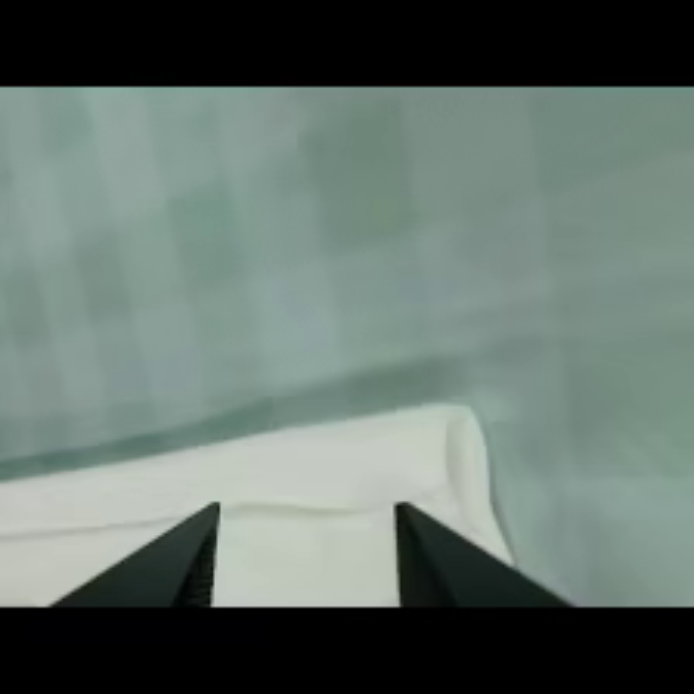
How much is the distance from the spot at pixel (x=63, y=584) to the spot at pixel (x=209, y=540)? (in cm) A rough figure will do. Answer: Approx. 27 centimeters
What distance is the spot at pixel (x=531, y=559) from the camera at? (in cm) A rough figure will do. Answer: Approx. 24 centimeters
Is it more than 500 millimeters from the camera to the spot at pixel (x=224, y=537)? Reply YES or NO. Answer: NO
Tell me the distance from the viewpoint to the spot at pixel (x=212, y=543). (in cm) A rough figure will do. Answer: Approx. 18 centimeters
